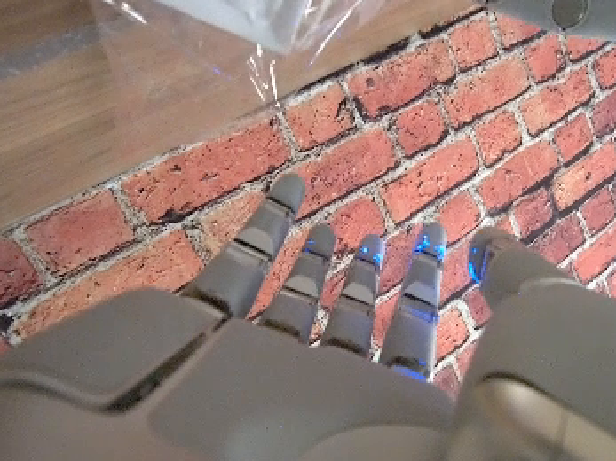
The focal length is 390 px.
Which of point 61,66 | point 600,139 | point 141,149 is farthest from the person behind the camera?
point 600,139

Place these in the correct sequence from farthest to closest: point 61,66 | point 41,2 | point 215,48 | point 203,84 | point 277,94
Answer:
point 277,94 > point 203,84 > point 215,48 > point 61,66 > point 41,2

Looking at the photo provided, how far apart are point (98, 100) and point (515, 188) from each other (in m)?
0.564

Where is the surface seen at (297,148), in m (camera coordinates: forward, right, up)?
(0.522, -0.009, 0.097)

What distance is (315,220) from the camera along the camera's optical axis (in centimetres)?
52.4

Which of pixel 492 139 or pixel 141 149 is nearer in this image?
pixel 141 149

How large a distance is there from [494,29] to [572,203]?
0.996ft

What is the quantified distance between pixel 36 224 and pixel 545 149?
0.707m

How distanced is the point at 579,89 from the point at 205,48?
65.9 cm

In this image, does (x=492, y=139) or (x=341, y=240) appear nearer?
(x=341, y=240)

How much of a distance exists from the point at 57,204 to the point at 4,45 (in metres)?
0.288

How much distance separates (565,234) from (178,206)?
0.611m

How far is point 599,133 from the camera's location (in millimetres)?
653

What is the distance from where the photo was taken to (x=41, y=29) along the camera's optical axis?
0.214 meters

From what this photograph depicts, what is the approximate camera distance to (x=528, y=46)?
0.620m

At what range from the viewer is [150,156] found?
18.74 inches

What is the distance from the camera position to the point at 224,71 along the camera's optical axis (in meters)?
0.360

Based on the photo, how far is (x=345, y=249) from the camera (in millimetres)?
530

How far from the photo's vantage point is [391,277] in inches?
21.46

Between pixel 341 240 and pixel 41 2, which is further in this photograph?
pixel 341 240

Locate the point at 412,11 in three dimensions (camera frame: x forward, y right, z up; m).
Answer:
(0.468, 0.127, 0.240)

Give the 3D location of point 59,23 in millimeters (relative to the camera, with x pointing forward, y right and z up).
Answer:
(216, -114, 89)

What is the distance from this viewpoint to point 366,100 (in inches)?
21.53
